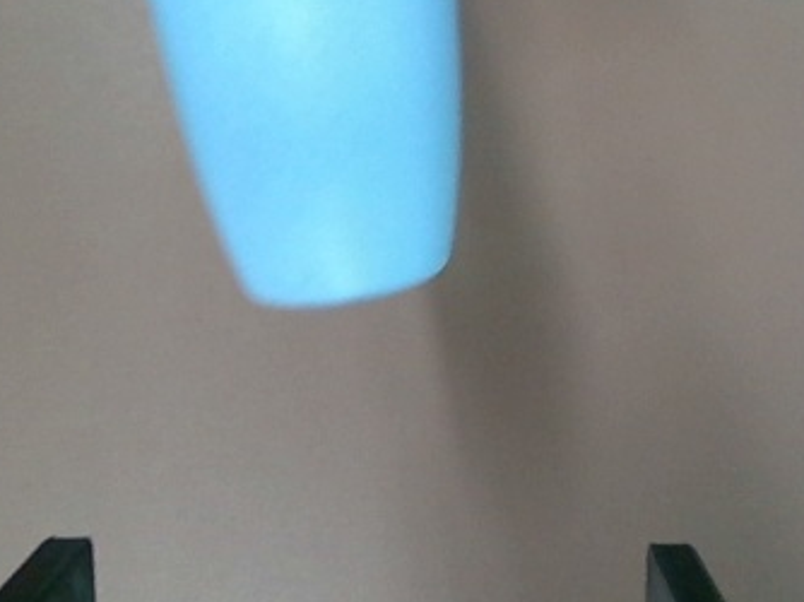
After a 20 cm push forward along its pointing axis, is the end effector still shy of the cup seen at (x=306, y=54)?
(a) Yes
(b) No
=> (b) No
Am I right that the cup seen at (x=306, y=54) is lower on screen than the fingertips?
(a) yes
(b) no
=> (b) no
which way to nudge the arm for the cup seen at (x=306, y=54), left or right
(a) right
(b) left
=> (b) left
